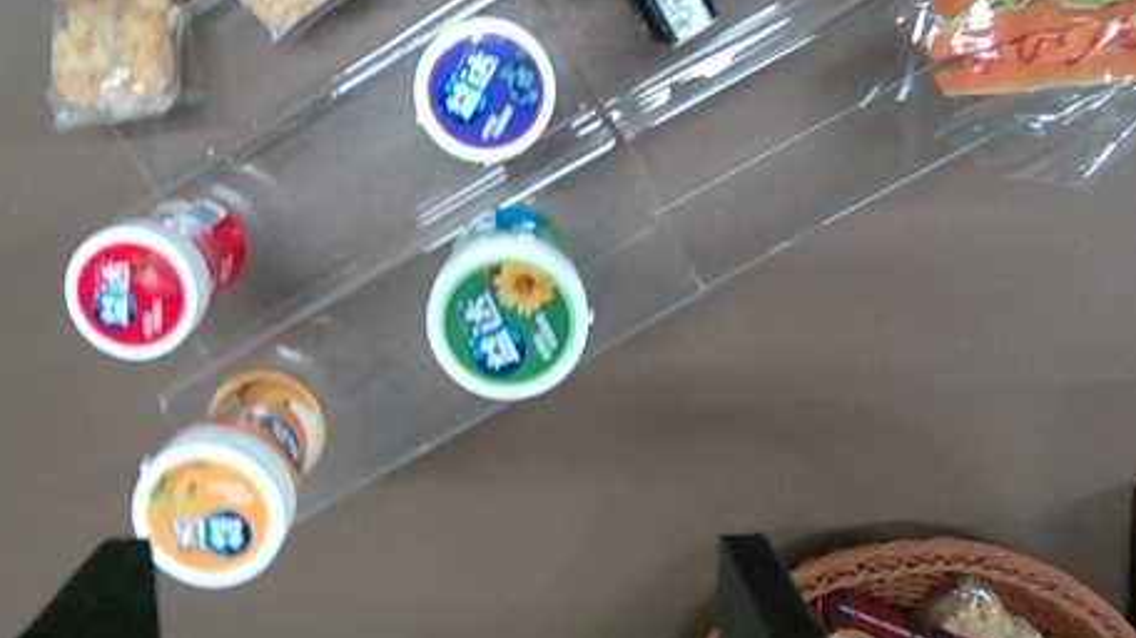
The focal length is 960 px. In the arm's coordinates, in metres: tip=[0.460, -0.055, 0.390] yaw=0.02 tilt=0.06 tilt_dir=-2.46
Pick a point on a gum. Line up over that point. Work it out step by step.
Gum: at (506, 315)
Going straight down, the gripper lands at: (502, 293)
Offset right in the image ≈ 0.001 m
Offset up in the image ≈ -0.008 m
Image right, in the arm's axes = (cos(yaw), sin(yaw)) = (cos(0.02), sin(0.02)) = (1.000, 0.020)
Image up, in the arm's axes = (-sin(yaw), cos(yaw)) = (-0.020, 1.000)
Move = offset right × image right + offset up × image up = 0.001 × (1.000, 0.020) + (-0.008) × (-0.020, 1.000) = (0.001, -0.008) m
Target = tip + move = (0.460, -0.055) + (0.001, -0.008) = (0.461, -0.063) m
Length of the move = √(0.001² + (-0.008)²) = 0.008 m
Lined up already (within 0.02 m)? 0.008 < 0.02, so yes
